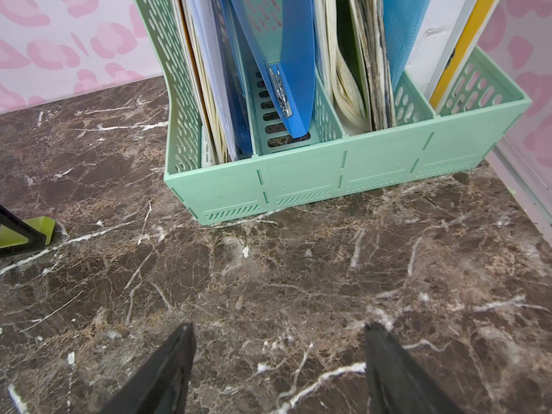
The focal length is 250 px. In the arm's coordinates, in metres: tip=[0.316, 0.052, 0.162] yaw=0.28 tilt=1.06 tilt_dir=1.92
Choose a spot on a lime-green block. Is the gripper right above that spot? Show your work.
Lime-green block: at (8, 238)
Where the gripper would land: (300, 359)
Gap right in the picture ≈ -0.327 m
Gap up in the picture ≈ 0.107 m
Picture right, in the arm's axes = (cos(yaw), sin(yaw)) = (cos(0.28), sin(0.28)) = (0.961, 0.276)
Picture up, in the arm's axes = (-sin(yaw), cos(yaw)) = (-0.276, 0.961)
Move = gap right × picture right + gap up × picture up = -0.327 × (0.961, 0.276) + 0.107 × (-0.276, 0.961) = (-0.344, 0.013) m
New position = tip + move = (0.316, 0.052) + (-0.344, 0.013) = (-0.028, 0.065) m
Distance to move = √((-0.344)² + 0.013²) = 0.344 m
Lined up (within 0.02 m)? 0.344 ≥ 0.02, so no
